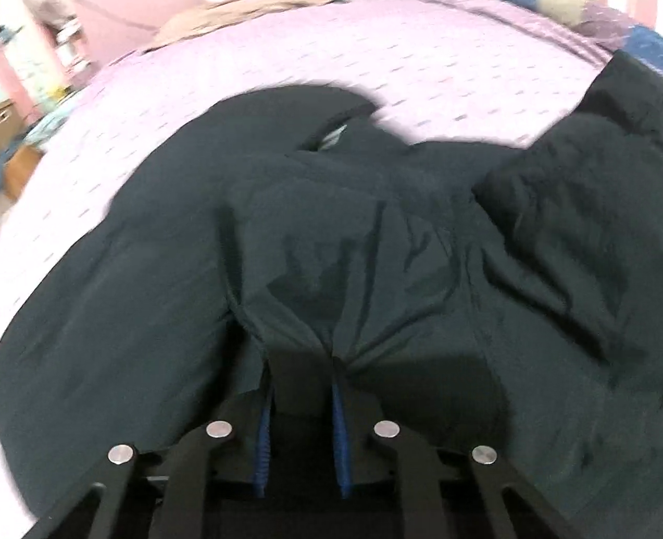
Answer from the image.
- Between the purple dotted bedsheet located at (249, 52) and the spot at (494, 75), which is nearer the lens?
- the spot at (494, 75)
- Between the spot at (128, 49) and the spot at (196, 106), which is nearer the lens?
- the spot at (196, 106)
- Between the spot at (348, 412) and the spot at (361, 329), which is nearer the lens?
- the spot at (348, 412)
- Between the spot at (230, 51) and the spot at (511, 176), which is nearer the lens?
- the spot at (511, 176)
